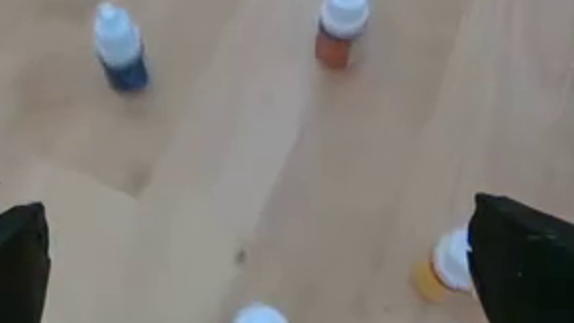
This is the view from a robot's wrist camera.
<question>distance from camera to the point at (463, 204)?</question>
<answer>264 millimeters, roughly.</answer>
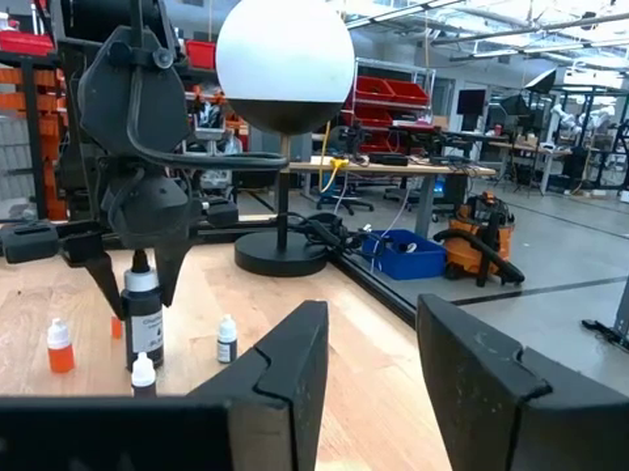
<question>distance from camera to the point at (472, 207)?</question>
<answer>2849 millimeters, roughly.</answer>
